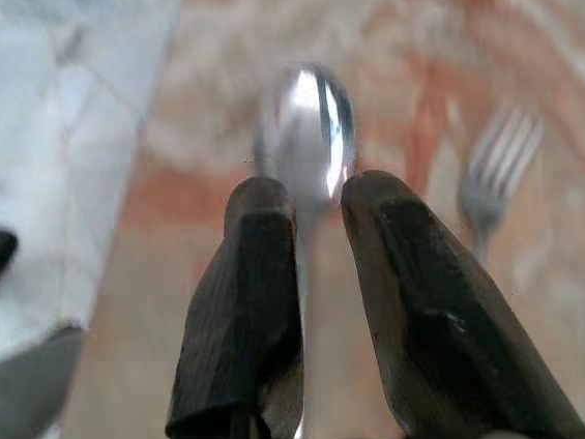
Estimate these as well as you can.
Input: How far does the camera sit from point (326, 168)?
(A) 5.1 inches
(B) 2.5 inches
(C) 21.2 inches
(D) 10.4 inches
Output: A
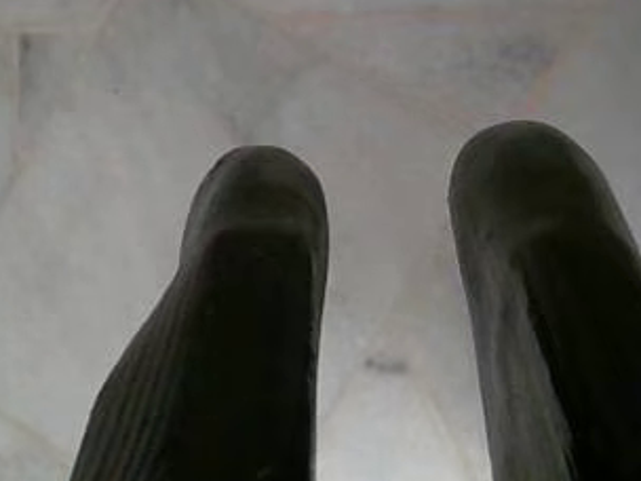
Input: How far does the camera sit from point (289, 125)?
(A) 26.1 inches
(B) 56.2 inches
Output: A
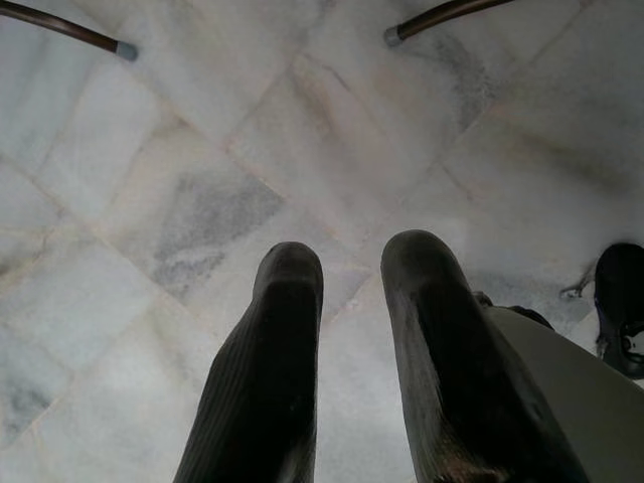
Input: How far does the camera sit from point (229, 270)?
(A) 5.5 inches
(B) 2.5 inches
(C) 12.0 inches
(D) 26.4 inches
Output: D
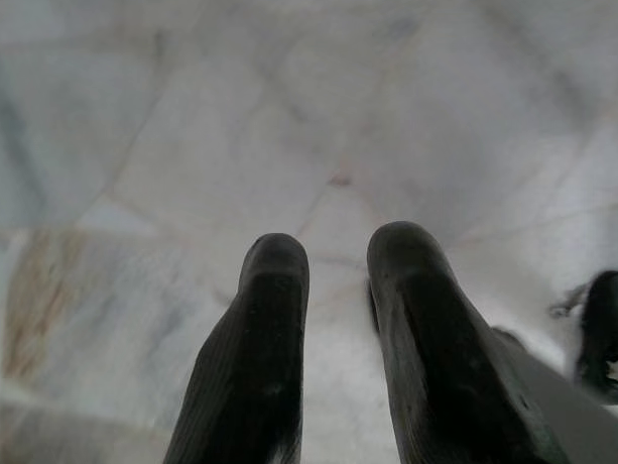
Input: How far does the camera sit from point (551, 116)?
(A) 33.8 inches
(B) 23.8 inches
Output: B
